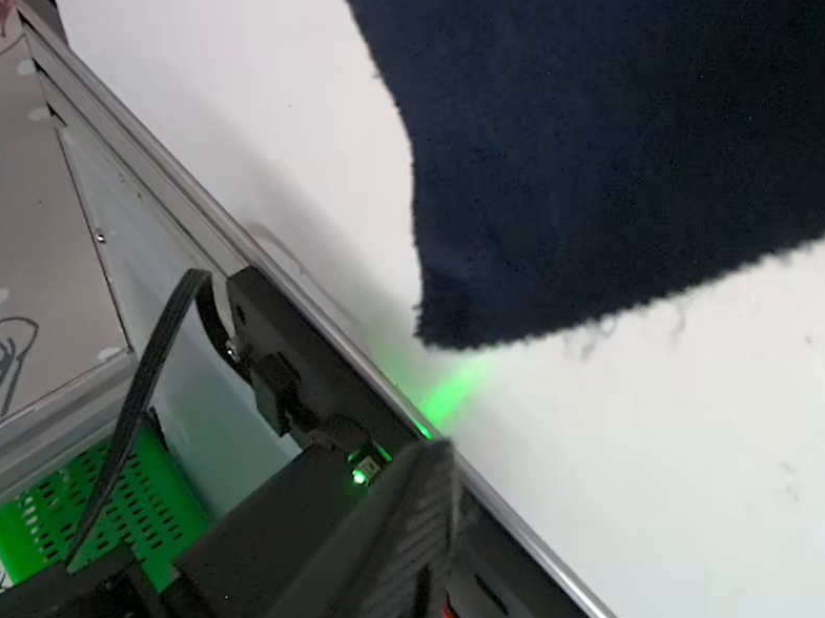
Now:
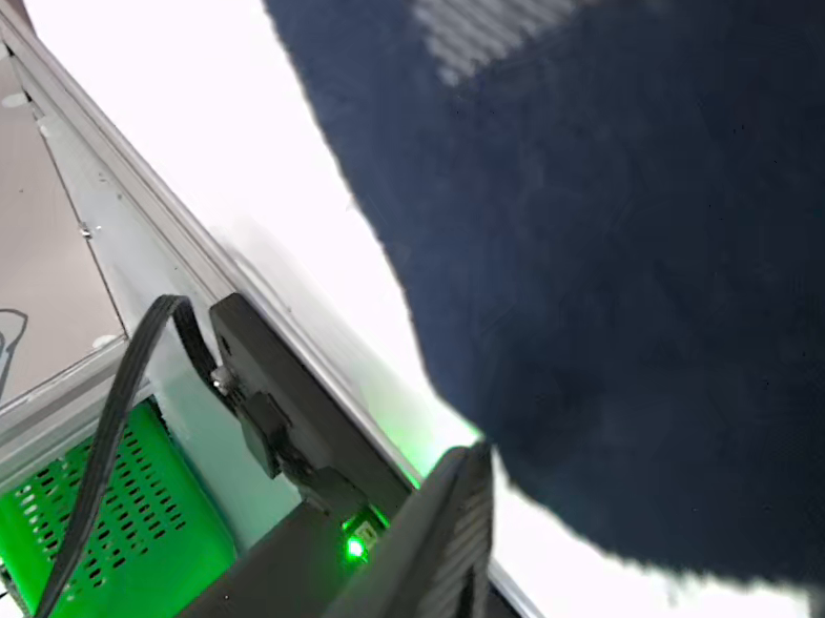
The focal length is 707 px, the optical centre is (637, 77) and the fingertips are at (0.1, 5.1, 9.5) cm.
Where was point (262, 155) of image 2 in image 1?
[304, 108]
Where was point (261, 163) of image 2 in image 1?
[303, 117]
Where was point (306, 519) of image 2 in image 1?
[313, 456]
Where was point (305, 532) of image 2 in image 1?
[314, 465]
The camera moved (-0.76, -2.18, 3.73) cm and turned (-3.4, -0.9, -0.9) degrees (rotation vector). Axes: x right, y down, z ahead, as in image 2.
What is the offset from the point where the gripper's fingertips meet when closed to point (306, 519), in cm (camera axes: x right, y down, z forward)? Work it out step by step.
Match in image 1: (313, 456)
Lens distortion: small
Without the rotation = (313, 456) rotated by (3.4, 0.9, 0.9) degrees = (330, 396)
Parallax in y = 396 - 519 = -123 px
Pixels from centre = 396 - 77 = 319 px
Depth = (focal length * move down - pixels from centre * move ahead) / parallax = (707 * (-2.18) - 319 * 3.73) / (-123) = (-1541.26 - 1189.87) / (-123) = -2731.13 / (-123) = 22.2 cm
Right of the camera ~ -10.4 cm
Down from the camera ~ 13.0 cm
From the fingertips = (right, down, depth) - fingertips = (-10.4, 13.0, 22.2) - (0.1, 5.1, 9.5) = (-10.5, 7.9, 12.7) cm
If I closed now, would that point be between the fingertips? no
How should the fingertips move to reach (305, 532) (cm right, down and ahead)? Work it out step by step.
Match in image 1: (314, 465)
Lens distortion: small
Without the rotation = (314, 465) rotated by (3.4, 0.9, 0.9) degrees = (331, 405)
Parallax in y = 405 - 532 = -127 px
Pixels from centre = 405 - 77 = 328 px
Depth = (focal length * move down - pixels from centre * move ahead) / parallax = (707 * (-2.18) - 328 * 3.73) / (-127) = (-1541.26 - 1223.44) / (-127) = -2764.7 / (-127) = 21.8 cm
Right of the camera ~ -10.2 cm
Down from the camera ~ 13.2 cm
From the fingertips = (right, down, depth) - fingertips = (-10.2, 13.2, 21.8) - (0.1, 5.1, 9.5) = (-10.3, 8.1, 12.3) cm
If I closed now, would that point be between the fingertips? no
